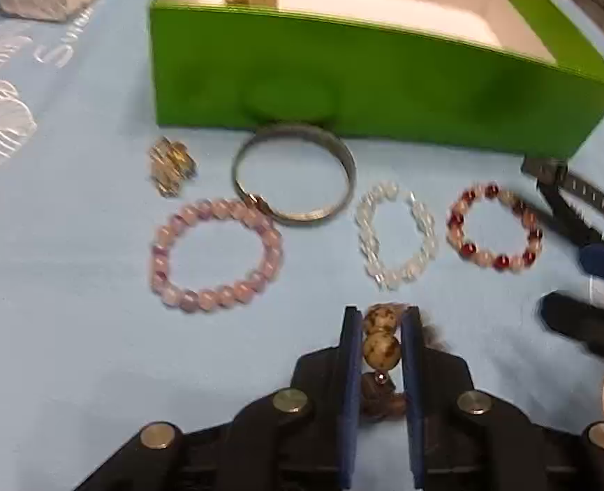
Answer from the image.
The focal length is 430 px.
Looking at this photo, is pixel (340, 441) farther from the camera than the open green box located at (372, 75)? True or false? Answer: False.
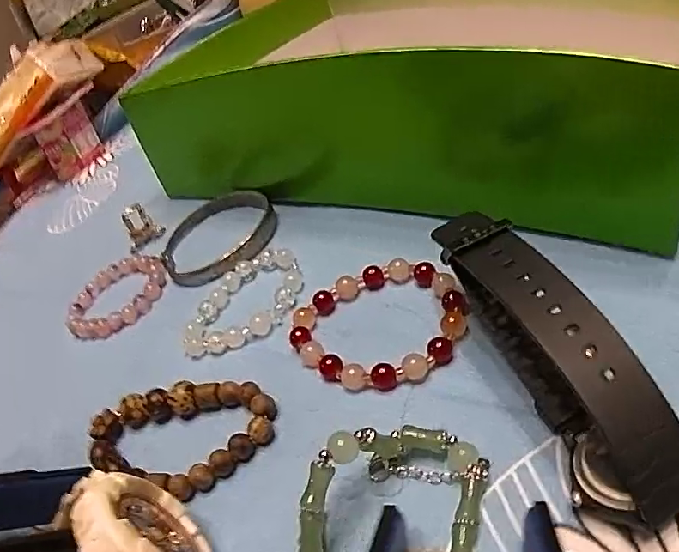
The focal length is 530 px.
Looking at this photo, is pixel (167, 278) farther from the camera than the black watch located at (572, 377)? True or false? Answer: True.
